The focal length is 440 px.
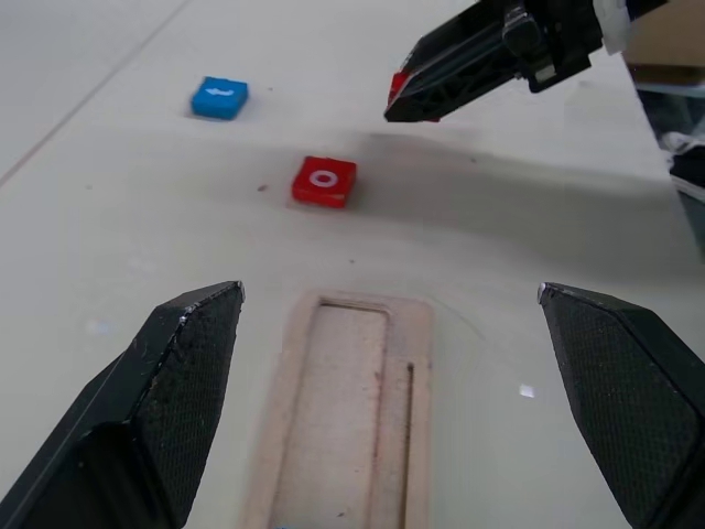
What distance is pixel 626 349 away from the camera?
0.072m

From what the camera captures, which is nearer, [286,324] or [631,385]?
[631,385]

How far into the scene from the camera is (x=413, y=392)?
0.553 feet

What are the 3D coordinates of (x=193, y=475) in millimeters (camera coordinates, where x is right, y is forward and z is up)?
(-27, 73, -35)

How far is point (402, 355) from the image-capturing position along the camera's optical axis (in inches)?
7.06

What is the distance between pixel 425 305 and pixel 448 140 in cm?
13.1

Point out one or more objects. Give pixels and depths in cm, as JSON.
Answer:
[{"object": "tray", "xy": [353, 408], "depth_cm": 16.6}]

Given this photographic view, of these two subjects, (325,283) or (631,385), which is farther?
(325,283)

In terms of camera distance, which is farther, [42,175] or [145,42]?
[145,42]

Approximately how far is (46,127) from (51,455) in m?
0.295

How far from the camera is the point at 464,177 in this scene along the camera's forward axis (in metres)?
0.255

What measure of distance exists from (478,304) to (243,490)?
12.4cm

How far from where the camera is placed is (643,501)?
2.64 inches

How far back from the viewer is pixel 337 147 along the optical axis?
10.67 inches

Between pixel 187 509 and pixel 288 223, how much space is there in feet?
0.567

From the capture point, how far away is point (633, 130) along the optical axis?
296 millimetres

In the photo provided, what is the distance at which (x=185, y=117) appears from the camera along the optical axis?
28.6 centimetres

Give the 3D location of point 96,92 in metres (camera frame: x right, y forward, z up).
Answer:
(-0.181, 0.301, 0.124)
